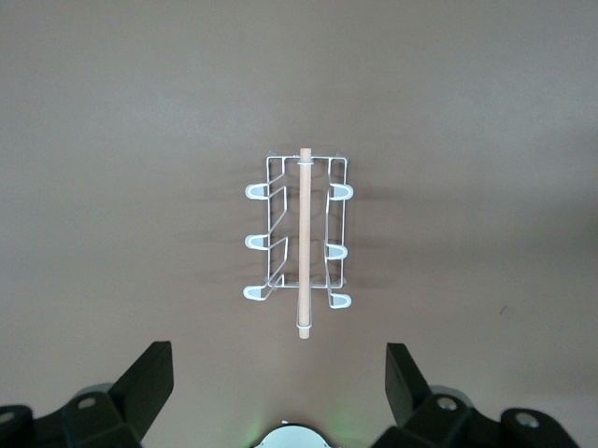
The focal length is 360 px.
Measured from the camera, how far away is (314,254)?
63.9 centimetres

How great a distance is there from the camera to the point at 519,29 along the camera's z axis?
0.555 metres

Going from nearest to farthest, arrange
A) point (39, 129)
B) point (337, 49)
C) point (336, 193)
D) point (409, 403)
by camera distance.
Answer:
1. point (409, 403)
2. point (336, 193)
3. point (337, 49)
4. point (39, 129)

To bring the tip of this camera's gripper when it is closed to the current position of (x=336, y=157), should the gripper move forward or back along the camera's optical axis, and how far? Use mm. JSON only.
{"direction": "forward", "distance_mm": 436}

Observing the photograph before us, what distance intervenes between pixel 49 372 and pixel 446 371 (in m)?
0.770

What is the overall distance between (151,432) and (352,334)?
460 millimetres

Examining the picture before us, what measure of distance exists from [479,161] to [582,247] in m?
0.242

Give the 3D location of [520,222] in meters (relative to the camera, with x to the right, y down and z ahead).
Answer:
(0.376, -0.009, 0.618)

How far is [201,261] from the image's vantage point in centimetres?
65.0

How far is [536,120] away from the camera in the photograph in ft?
1.911

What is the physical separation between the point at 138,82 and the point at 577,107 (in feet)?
2.333

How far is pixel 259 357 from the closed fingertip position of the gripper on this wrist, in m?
0.558

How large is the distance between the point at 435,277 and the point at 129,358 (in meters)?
0.598

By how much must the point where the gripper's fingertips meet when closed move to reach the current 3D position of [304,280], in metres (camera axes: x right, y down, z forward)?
(0.013, 0.005, 0.302)

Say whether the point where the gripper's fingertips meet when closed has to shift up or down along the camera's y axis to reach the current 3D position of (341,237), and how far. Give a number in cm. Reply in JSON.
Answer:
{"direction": "up", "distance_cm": 4.6}

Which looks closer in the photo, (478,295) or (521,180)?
(521,180)

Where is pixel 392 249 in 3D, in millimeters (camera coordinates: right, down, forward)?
(159, 38, 634)

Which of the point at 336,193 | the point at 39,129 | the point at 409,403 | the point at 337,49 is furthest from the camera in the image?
the point at 39,129

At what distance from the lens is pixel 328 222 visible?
62.7 centimetres

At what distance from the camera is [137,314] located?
0.675 meters

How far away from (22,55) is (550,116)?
33.85 inches

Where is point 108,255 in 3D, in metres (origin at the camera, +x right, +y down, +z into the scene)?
(-0.350, 0.049, 0.652)

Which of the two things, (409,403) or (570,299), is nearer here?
(409,403)

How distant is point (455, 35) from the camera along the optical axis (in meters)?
0.559

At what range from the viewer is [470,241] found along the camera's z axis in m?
0.627

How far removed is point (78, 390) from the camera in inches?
28.08

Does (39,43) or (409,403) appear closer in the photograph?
(409,403)
